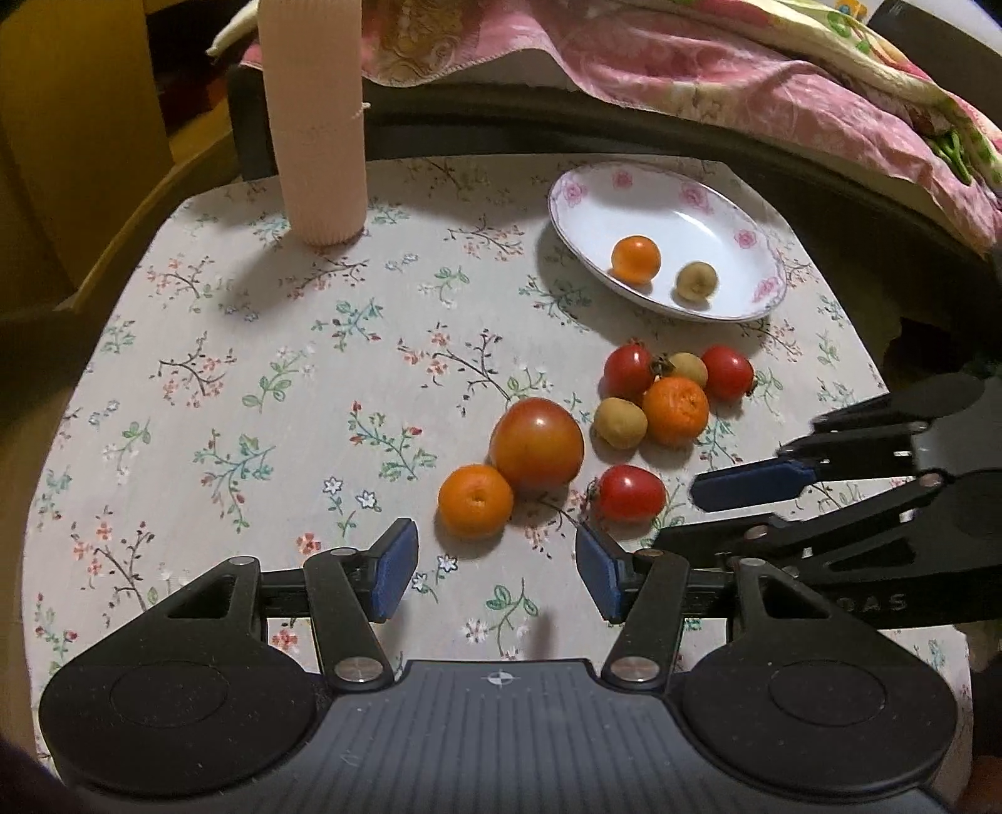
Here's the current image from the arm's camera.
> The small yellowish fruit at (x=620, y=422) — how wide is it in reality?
2.7 centimeters
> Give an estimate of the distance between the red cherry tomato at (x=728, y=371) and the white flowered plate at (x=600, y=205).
17.2 centimeters
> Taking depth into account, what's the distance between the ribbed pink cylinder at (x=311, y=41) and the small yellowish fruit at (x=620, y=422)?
25.5 centimeters
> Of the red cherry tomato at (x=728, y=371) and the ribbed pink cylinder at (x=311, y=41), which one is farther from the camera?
the red cherry tomato
